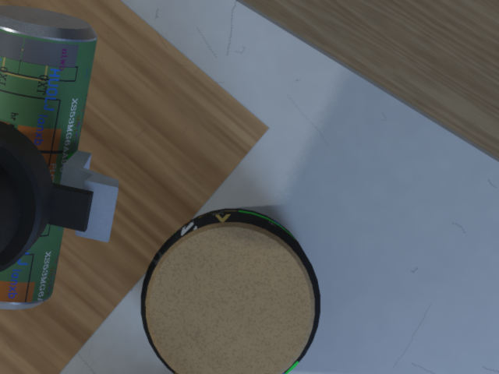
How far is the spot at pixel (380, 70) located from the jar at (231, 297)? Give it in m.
1.007 meters.
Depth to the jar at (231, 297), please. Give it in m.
0.826 meters.
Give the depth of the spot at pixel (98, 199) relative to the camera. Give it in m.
0.750 meters.
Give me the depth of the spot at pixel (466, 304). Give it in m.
0.958 meters.
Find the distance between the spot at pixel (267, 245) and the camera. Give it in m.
0.825 meters.
